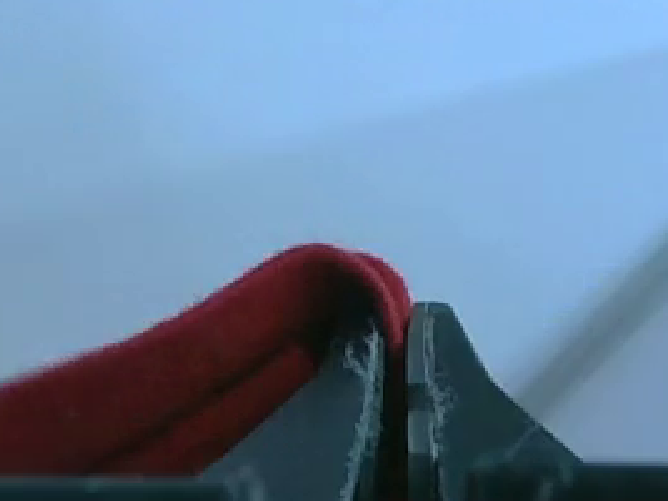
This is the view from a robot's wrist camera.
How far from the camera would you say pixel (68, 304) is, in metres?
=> 0.782 m
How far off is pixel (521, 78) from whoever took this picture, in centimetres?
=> 80.3 cm
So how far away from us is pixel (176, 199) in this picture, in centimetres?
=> 75.1 cm
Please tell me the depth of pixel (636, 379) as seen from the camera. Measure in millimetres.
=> 1022 mm
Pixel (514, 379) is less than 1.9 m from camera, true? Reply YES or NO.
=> YES
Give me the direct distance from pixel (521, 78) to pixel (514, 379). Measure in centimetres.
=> 42.8 cm
